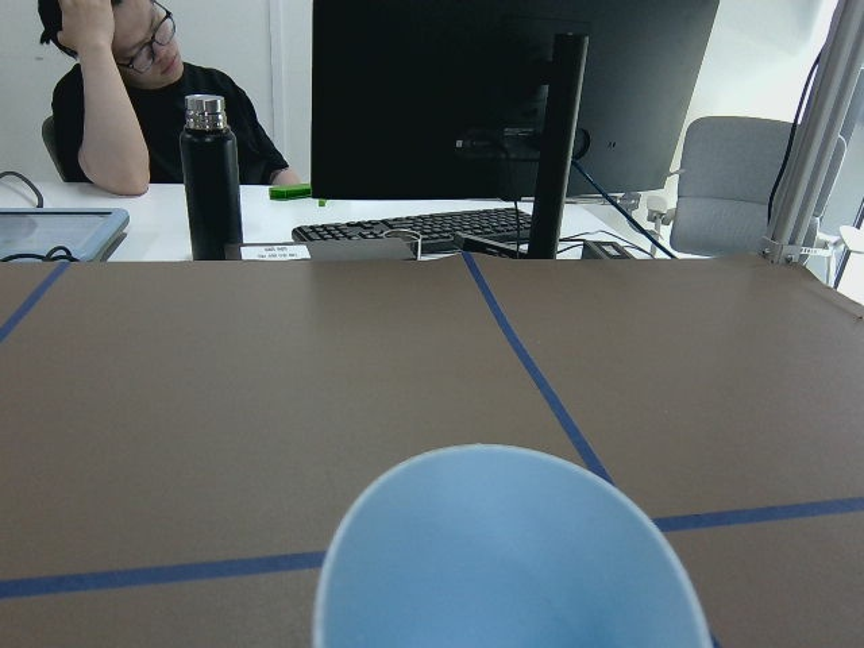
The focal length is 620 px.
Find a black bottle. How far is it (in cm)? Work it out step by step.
Pixel: (208, 142)
Opposite edges: (184, 179), (238, 174)
Size in the image = √((238 - 184)² + (179 - 174)²) = 54 px
Real size ≈ 6.8 cm
Depth = focal length × real size / size in the image = 620 × 6.8 / 54 = 78.1 cm
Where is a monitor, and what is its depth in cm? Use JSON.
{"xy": [419, 77], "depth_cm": 69.9}
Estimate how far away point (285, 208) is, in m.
1.129
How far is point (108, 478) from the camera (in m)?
0.341
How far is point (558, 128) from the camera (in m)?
0.700
